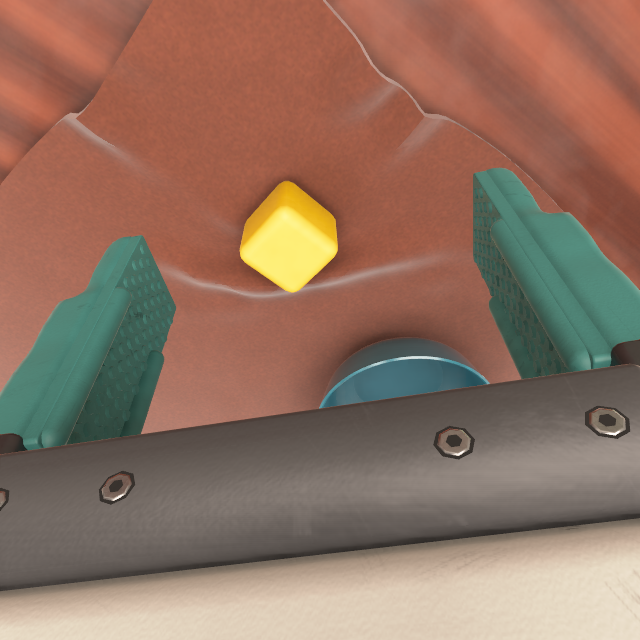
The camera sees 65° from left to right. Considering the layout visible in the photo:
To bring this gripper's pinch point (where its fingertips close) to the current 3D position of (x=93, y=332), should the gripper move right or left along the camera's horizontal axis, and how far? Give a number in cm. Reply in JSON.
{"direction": "left", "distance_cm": 4.8}

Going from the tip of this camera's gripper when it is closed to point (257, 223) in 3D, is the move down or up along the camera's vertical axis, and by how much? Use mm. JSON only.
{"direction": "up", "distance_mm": 39}

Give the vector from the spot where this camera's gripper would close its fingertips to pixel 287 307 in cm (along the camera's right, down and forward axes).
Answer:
(-2.4, 1.2, 25.9)

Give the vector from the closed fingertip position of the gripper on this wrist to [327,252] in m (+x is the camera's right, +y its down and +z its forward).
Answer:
(0.007, -0.020, 0.168)

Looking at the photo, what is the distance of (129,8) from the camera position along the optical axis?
28.2cm

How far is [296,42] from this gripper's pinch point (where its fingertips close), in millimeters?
195

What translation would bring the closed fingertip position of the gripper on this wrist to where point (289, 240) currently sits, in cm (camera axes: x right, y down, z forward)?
(-1.7, -2.7, 16.2)

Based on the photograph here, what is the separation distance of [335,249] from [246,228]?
0.209ft

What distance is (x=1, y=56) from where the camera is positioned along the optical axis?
0.969 feet

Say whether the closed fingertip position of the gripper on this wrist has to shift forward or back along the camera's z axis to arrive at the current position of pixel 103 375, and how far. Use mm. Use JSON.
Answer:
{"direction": "back", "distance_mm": 38}

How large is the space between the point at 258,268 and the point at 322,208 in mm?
62

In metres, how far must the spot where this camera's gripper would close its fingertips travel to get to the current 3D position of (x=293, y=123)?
0.196

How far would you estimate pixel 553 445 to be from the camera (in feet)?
0.191

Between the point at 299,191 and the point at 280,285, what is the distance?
6.3 cm

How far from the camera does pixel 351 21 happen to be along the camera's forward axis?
288 mm

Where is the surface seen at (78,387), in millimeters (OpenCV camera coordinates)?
(-48, 13, 101)

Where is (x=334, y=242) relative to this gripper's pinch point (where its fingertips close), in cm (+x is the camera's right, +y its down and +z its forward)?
(1.2, -2.7, 17.1)

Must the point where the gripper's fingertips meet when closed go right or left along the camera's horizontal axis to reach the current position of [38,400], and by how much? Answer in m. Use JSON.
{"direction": "left", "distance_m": 0.052}

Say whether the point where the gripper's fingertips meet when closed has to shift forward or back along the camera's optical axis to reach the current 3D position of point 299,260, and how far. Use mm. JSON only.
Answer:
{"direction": "forward", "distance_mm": 171}

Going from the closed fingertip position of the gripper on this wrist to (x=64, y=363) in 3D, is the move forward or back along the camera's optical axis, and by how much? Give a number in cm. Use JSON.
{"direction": "back", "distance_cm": 4.6}
